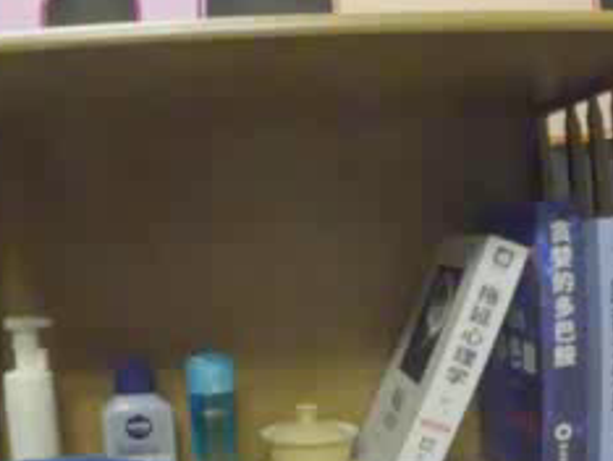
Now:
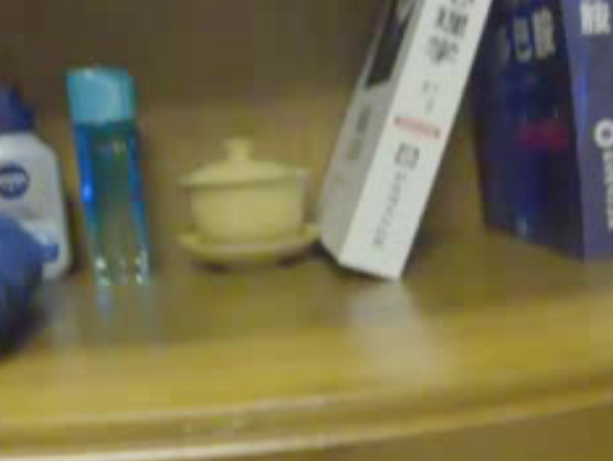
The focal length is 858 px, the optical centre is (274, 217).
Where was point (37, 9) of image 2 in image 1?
[150, 275]
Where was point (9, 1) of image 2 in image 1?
[130, 271]
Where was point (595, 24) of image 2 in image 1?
[564, 360]
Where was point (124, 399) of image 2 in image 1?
out of view
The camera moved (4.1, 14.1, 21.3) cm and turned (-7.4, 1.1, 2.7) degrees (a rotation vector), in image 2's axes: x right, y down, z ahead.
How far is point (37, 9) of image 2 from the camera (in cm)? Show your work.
Same point in image 1: (150, 275)
Lens distortion: too large to triangulate
Depth ≈ 58.2 cm
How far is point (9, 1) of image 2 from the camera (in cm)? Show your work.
Same point in image 1: (130, 271)
Lens distortion: too large to triangulate
Depth ≈ 57.9 cm
